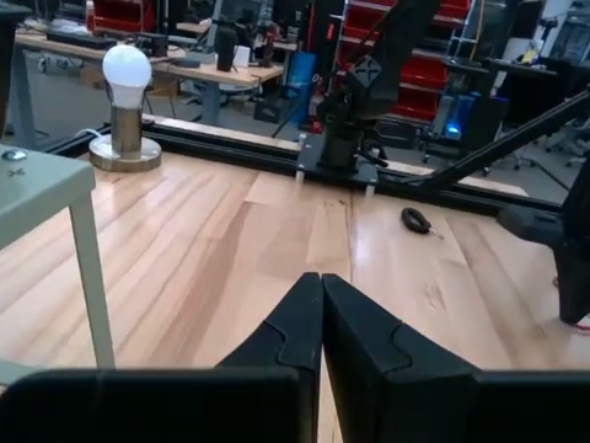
Q1. From where this photo was taken, how far away is pixel column 462, row 106?
A. 417 inches
B. 240 inches
C. 138 inches
D. 80 inches
A1. C

Q2. From where this photo was taken, how far away is pixel column 153, row 330?
A. 8 inches
B. 25 inches
C. 17 inches
D. 12 inches
A2. D

Q3. From where this photo was taken, how far away is pixel column 553, row 223?
A. 14 inches
B. 9 inches
A3. A

Q4. From where this photo was taken, how far away is pixel column 122, row 350?
A. 107 inches
B. 23 inches
C. 11 inches
D. 50 inches
A4. C

Q5. From where this photo was taken, how far away is pixel column 105, row 304?
A. 4 inches
B. 8 inches
C. 18 inches
D. 2 inches
A5. B

Q6. From where this photo was taken, how far away is pixel column 155, row 55?
A. 151 inches
B. 73 inches
C. 36 inches
D. 17 inches
A6. B

Q7. How far away from the viewer does pixel column 316, row 37 sit?
A. 304 inches
B. 142 inches
C. 653 inches
D. 66 inches
A7. B

Q8. How distant is pixel column 122, row 350 from pixel column 155, row 55?
A. 75 inches
B. 41 inches
A8. A

